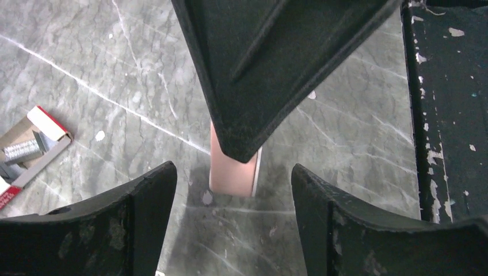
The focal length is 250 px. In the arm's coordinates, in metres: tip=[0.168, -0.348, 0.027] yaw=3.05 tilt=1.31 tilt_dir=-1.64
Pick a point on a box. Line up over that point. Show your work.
Box: pixel (19, 172)
Where the gripper would land: (233, 168)
Error right in the image ≈ -0.151 m
Error up in the image ≈ 0.002 m
Image right, in the arm's axes = (cos(yaw), sin(yaw)) = (cos(3.05), sin(3.05)) = (-0.996, 0.091)
Image up, in the arm's axes = (-sin(yaw), cos(yaw)) = (-0.091, -0.996)
Move = error right × image right + error up × image up = -0.151 × (-0.996, 0.091) + 0.002 × (-0.091, -0.996) = (0.150, -0.016) m
Goal = tip + move = (0.168, -0.348) + (0.150, -0.016) = (0.318, -0.364) m
Length of the move = √(0.150² + (-0.016)²) = 0.151 m
Lined up before moving (within 0.02 m)? 0.151 ≥ 0.02, so no
